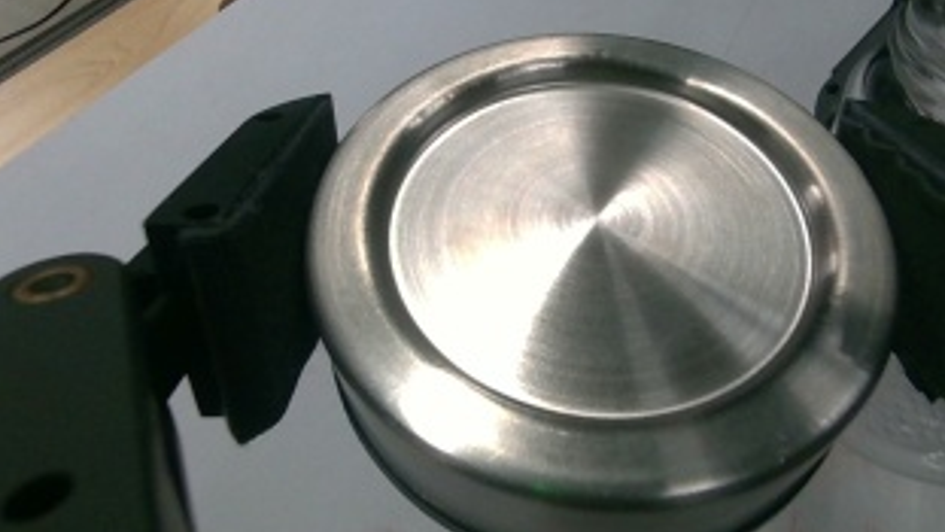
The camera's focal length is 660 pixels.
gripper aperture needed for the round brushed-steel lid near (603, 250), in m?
0.070 meters
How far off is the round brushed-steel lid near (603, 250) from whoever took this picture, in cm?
8.5 centimeters
